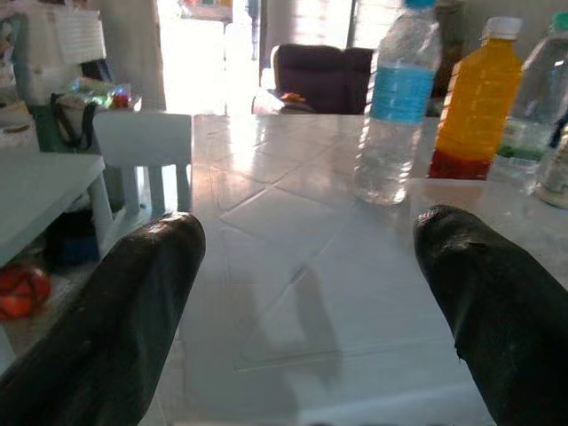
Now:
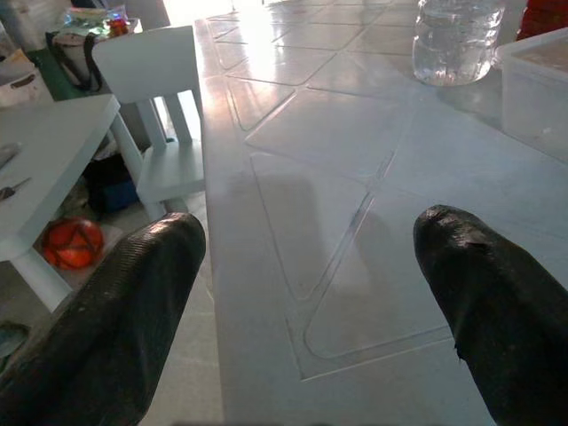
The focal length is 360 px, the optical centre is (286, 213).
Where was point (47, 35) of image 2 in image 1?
[53, 95]
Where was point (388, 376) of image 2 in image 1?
[291, 375]
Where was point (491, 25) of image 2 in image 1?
[404, 169]
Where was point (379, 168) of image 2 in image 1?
[314, 252]
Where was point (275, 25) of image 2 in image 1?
[258, 133]
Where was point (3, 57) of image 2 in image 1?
[5, 104]
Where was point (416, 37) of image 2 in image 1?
[356, 167]
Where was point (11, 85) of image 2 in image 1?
[5, 130]
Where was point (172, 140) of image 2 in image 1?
[144, 207]
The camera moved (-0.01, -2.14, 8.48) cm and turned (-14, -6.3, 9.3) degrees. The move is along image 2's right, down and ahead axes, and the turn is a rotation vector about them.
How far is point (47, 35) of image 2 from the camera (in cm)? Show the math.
In image 1: (53, 95)
Lens distortion: small
With the camera's turn undone = (53, 95) rotated by (14, 6.3, -9.3) degrees = (62, 39)
Shift in x = 62 - 47 = 15 px
Pixels from centre = 62 - 286 = -224 px
Depth = (focal length * move right - pixels from centre * move ahead) / shift = (360 * (-0.01) - (-224) * 8.48) / 15 = (-3.6 - (-1899.52)) / 15 = 1895.92 / 15 = 126.4 cm
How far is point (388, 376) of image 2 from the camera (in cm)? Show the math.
In image 1: (291, 375)
Lens distortion: small
With the camera's turn undone = (291, 375) rotated by (14, 6.3, -9.3) degrees = (347, 274)
Shift in y = 274 - 376 = -102 px
Pixels from centre = 274 - 213 = 61 px
Depth = (focal length * move down - pixels from centre * move ahead) / shift = (360 * (-2.14) - 61 * 8.48) / (-102) = (-770.4 - 517.28) / (-102) = -1287.68 / (-102) = 12.6 cm
